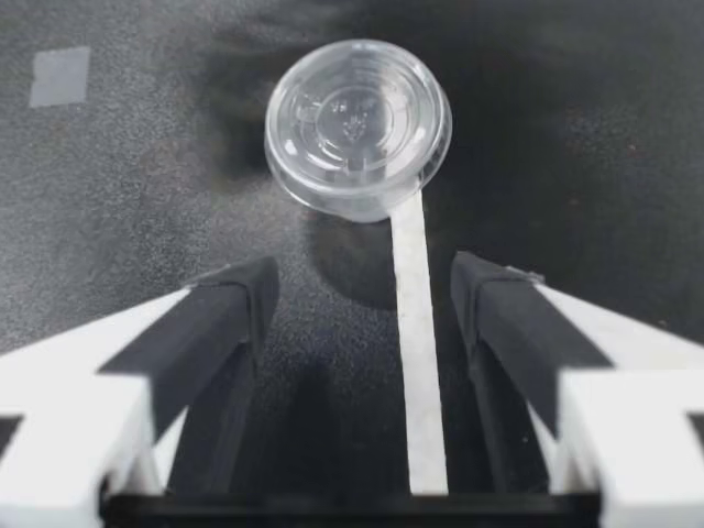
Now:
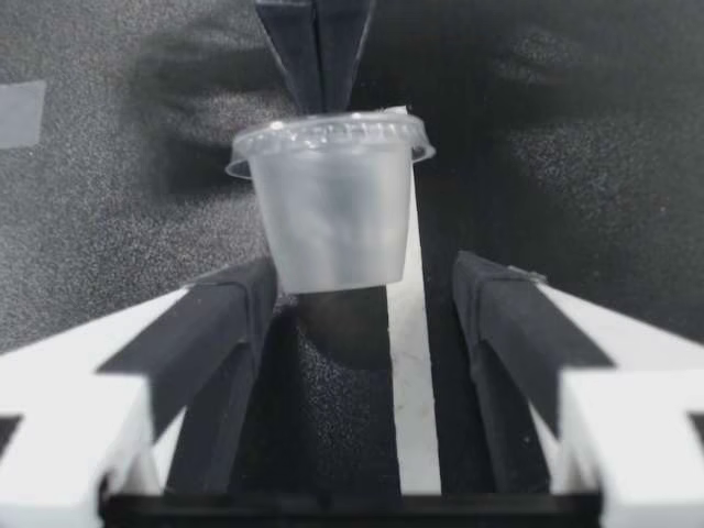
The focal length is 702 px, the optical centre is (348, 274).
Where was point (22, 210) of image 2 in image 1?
[70, 155]
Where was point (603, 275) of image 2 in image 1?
[579, 203]
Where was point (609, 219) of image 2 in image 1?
[585, 157]
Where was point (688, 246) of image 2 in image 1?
[653, 179]
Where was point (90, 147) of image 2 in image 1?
[130, 102]
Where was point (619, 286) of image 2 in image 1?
[594, 212]
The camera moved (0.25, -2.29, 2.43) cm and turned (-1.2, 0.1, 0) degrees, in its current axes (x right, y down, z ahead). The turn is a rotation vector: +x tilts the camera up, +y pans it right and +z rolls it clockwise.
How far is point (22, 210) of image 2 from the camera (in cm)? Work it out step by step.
Same point in image 1: (70, 155)
Lens distortion: small
Corrected for the turn = (70, 155) rotated by (1.2, -0.1, 0) degrees = (68, 140)
Disparity in y = 140 - 210 = -70 px
Pixels from centre = 140 - 274 = -134 px
Depth = (focal length × move down - pixels from centre × move ahead) / disparity = (702 × (-2.29) - (-134) × 2.43) / (-70) = (-1607.58 - (-325.62)) / (-70) = -1281.96 / (-70) = 18.3 cm
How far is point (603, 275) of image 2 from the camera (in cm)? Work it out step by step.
Same point in image 1: (579, 203)
Lens distortion: small
Corrected for the turn = (579, 203) rotated by (1.2, -0.1, 0) degrees = (578, 188)
Disparity in y = 188 - 275 = -87 px
Pixels from centre = 188 - 274 = -86 px
Depth = (focal length × move down - pixels from centre × move ahead) / disparity = (702 × (-2.29) - (-86) × 2.43) / (-87) = (-1607.58 - (-208.98)) / (-87) = -1398.6 / (-87) = 16.1 cm
